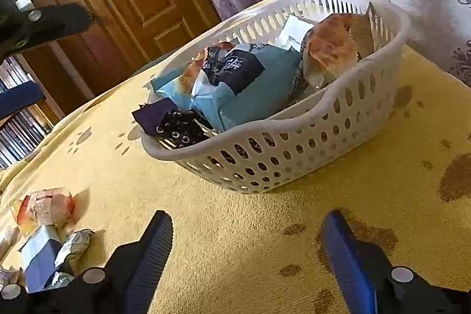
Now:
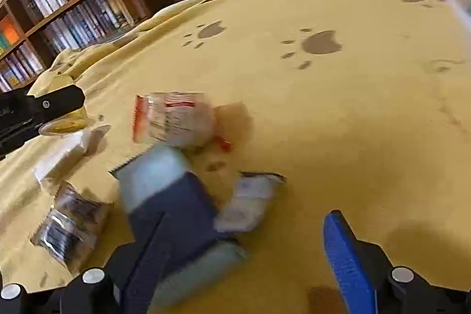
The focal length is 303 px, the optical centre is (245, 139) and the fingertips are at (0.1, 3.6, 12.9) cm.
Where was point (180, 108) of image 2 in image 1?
[43, 200]
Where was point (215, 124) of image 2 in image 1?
[69, 206]
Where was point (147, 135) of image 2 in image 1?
[27, 220]
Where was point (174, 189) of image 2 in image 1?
[43, 250]
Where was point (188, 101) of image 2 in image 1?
[49, 195]
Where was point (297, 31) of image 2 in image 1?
[129, 124]
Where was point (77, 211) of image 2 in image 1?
[3, 279]
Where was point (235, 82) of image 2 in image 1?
[88, 175]
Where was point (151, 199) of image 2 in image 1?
[33, 259]
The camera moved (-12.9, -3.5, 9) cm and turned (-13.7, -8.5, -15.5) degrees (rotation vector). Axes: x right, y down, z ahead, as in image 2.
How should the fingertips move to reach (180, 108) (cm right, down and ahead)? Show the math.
Same point in image 1: (43, 200)
Lens distortion: too large to triangulate
Depth by eye ≈ 20.7 cm
Right of the camera = (x - centre x) · depth / focal length = (180 - 245) · 20.7 / 303 = -4.4 cm
Down from the camera = (y - centre y) · depth / focal length = (108 - 139) · 20.7 / 303 = -2.1 cm
From the fingertips = (right, down, depth) - fingertips = (-4.4, -2.1, 20.7) - (0.1, 3.6, 12.9) = (-4.5, -5.7, 7.8) cm
Between the fingers? no
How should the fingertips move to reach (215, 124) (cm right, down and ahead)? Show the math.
Same point in image 1: (69, 206)
Lens distortion: too large to triangulate
Depth by eye ≈ 21.9 cm
Right of the camera = (x - centre x) · depth / focal length = (215 - 245) · 21.9 / 303 = -2.2 cm
Down from the camera = (y - centre y) · depth / focal length = (124 - 139) · 21.9 / 303 = -1.1 cm
From the fingertips = (right, down, depth) - fingertips = (-2.2, -1.1, 21.9) - (0.1, 3.6, 12.9) = (-2.3, -4.7, 9.0) cm
Between the fingers? no
